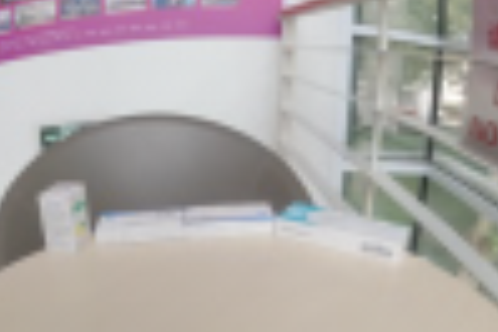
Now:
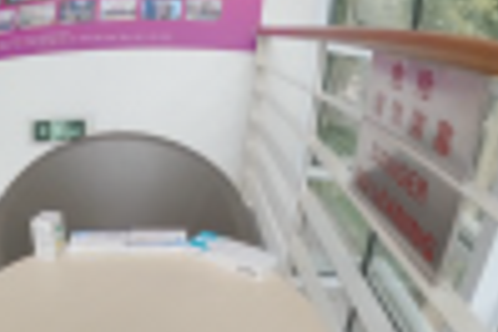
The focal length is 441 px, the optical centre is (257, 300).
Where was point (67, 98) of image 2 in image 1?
[76, 99]
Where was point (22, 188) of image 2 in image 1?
[28, 184]
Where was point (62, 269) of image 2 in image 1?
[88, 261]
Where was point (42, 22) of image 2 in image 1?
[43, 19]
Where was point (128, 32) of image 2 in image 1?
[138, 23]
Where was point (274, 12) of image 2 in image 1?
out of view
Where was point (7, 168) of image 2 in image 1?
[14, 182]
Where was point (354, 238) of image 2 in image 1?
hidden
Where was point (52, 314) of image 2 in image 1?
out of view
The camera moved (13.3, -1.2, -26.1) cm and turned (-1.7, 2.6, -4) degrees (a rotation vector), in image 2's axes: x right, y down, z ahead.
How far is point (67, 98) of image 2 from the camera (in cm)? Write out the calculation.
In image 1: (76, 99)
Lens distortion: too large to triangulate
Estimated depth ≈ 219.9 cm
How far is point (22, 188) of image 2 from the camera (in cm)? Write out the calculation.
In image 1: (28, 184)
Lens distortion: too large to triangulate
Estimated depth ≈ 119.4 cm
